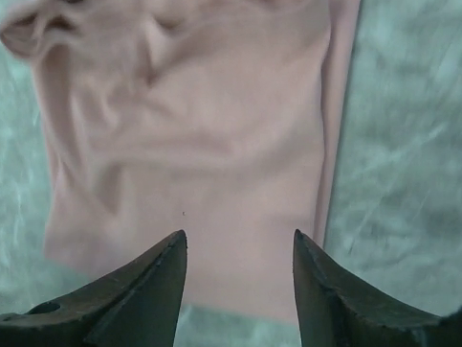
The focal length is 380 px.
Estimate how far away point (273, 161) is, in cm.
22.2
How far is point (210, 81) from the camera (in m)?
0.214
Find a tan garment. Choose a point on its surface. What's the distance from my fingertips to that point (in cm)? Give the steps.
Where the fingertips would meet: at (238, 241), depth ≈ 14.9 cm
Tan garment: at (189, 107), depth ≈ 21.8 cm
Ahead = object depth − fingertip depth = 21.8 − 14.9 = 6.9 cm
Right of the fingertips ≈ -3.1 cm
Down from the fingertips ≈ -6.9 cm
Total distance = √(ahead² + right² + down²) = √(6.9² + (-3.1)² + (-6.9)²) = 10.2 cm
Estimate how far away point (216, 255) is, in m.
0.251
